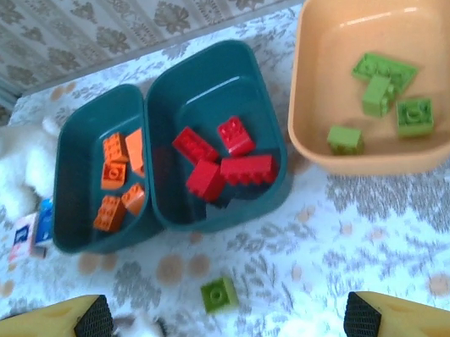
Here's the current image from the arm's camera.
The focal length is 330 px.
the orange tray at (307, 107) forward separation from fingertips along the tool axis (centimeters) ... 31.4
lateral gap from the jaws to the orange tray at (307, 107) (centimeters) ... right 9.7
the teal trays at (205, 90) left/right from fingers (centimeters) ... left 2.6
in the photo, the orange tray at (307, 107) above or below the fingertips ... above
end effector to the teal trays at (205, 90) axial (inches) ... 17.2
